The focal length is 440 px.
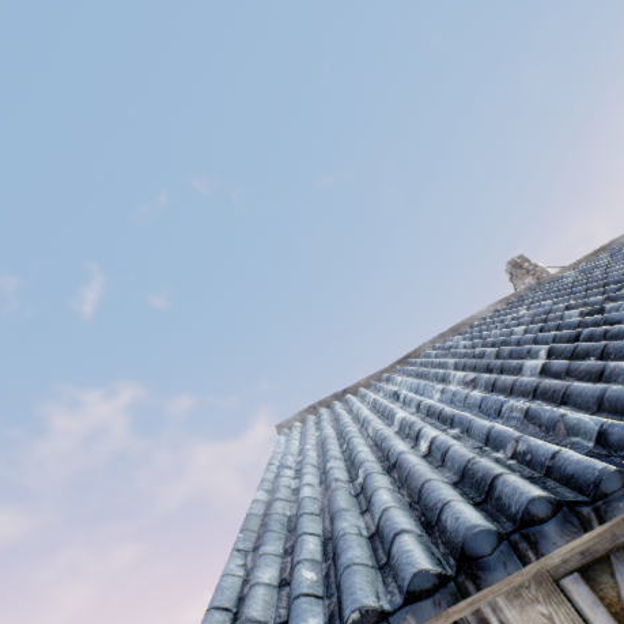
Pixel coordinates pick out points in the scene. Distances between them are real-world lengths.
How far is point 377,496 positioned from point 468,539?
59cm

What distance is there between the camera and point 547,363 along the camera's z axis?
7.48ft

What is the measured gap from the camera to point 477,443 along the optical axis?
1.87m

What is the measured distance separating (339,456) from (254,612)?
60.6 inches

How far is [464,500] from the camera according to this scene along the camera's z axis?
1373 mm

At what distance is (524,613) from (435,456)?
68 centimetres

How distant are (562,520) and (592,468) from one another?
0.16 meters

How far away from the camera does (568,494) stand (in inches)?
46.2

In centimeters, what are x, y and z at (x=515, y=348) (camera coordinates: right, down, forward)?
(141, 28, 299)

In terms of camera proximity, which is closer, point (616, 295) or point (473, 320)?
point (616, 295)

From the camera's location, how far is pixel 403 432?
2.66m

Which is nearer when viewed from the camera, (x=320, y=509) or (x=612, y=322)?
(x=320, y=509)

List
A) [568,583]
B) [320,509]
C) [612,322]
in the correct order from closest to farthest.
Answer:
[568,583]
[320,509]
[612,322]

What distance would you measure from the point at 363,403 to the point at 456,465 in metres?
2.95

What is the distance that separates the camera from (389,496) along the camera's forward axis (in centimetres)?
164

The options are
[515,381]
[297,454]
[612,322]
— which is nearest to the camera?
[515,381]

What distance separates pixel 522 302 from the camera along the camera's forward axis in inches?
195

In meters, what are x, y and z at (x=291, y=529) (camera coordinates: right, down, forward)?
(-0.10, 1.08, 2.04)

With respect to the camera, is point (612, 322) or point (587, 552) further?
point (612, 322)

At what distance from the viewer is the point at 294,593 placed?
1.31m

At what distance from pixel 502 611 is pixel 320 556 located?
0.68 metres

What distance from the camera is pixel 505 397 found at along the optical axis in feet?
7.53

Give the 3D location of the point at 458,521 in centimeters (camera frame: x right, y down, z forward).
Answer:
(43, 62, 121)
